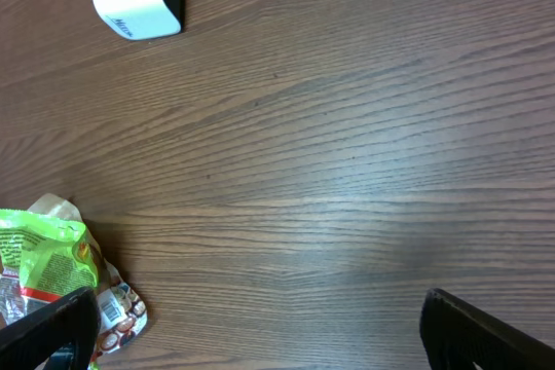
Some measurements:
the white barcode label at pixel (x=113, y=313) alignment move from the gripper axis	Left 7 inches, down 9 inches.
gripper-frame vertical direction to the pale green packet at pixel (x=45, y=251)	Down.
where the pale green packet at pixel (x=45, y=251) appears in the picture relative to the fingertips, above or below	Above.
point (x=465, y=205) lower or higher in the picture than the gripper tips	Higher.
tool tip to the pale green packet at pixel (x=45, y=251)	13 inches.
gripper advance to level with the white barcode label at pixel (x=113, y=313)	8 inches.
